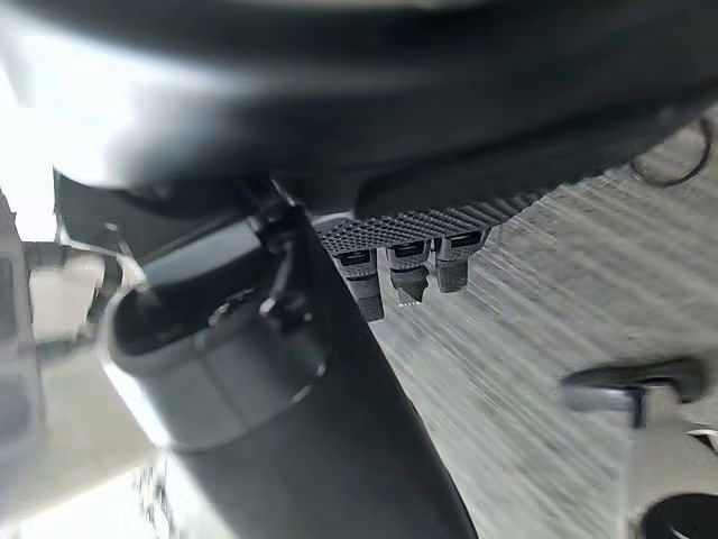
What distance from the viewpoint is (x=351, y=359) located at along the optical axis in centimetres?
6.6

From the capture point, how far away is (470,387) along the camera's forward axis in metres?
0.73

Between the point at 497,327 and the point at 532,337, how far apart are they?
0.06m

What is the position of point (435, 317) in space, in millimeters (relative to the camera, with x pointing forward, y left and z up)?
(742, -170, -78)

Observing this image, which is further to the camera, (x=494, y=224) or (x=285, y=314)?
(x=494, y=224)

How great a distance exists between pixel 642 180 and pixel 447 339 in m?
0.43

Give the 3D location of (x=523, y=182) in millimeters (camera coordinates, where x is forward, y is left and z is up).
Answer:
(70, -34, 20)

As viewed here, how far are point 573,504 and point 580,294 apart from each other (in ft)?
1.38

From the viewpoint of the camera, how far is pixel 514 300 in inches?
24.97

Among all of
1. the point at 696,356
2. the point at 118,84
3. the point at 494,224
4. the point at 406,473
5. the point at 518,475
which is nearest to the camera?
the point at 118,84

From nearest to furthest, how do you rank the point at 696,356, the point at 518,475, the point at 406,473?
the point at 406,473 < the point at 696,356 < the point at 518,475

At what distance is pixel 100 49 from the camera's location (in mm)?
39

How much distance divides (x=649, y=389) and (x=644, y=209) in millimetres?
271

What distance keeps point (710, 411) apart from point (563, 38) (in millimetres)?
678

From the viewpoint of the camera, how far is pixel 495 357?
68.0 centimetres

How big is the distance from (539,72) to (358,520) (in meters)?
0.08

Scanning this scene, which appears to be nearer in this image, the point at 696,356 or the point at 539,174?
the point at 539,174

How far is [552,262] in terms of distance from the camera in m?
0.58

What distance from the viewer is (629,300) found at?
53.7 cm

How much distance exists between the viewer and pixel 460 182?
6.9 cm

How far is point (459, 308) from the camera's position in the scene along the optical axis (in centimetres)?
70.3

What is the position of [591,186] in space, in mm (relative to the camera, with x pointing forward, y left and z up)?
(524, -360, 147)

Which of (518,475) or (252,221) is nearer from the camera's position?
(252,221)
